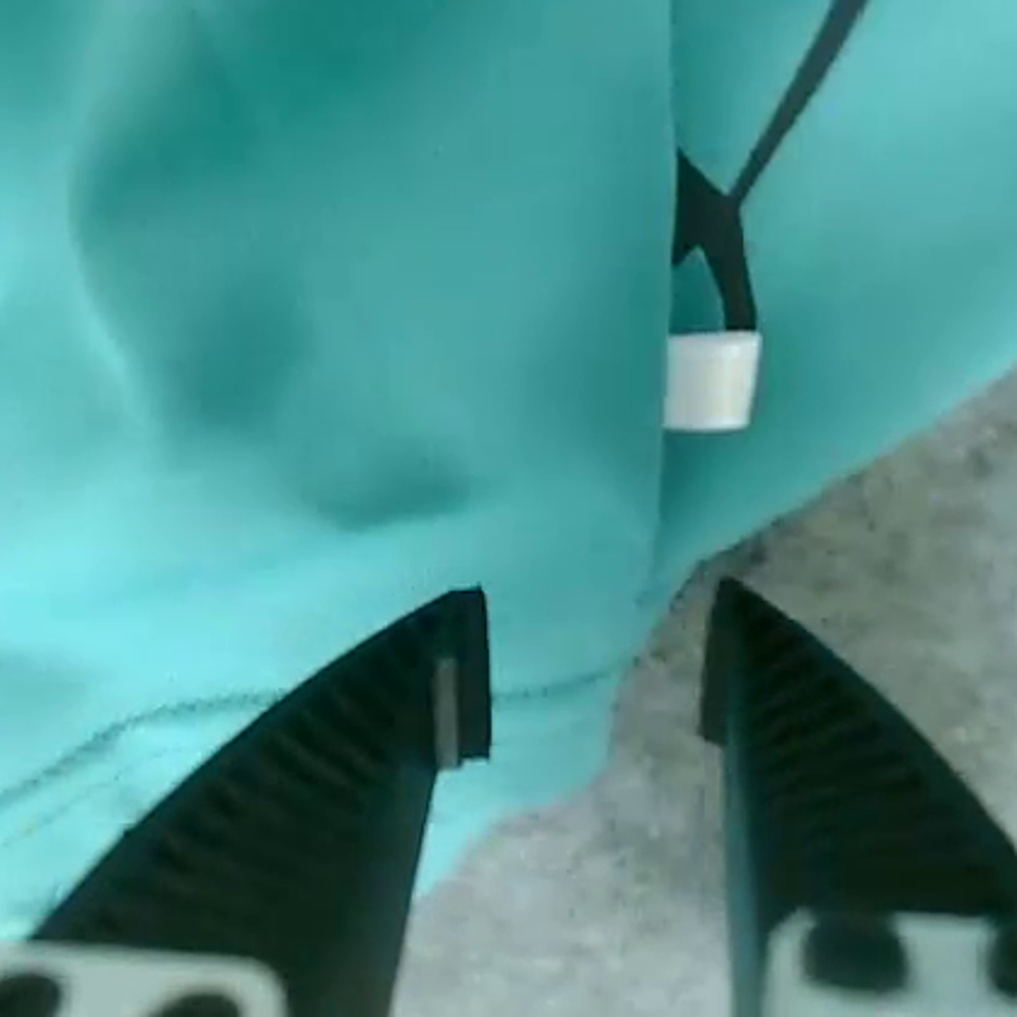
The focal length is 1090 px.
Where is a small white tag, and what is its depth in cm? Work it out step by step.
Pixel: (713, 369)
Edges: (669, 379), (756, 384)
Span in the image = sqrt((756 - 669)^2 + (384 - 379)^2) = 87 px
Physical span ≈ 1.2 cm
Distance from the camera = focal length * physical span / span in the image = 1090 * 1.2 / 87 = 15.0 cm
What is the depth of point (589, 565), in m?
0.163
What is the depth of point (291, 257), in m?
0.138
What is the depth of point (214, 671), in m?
0.171
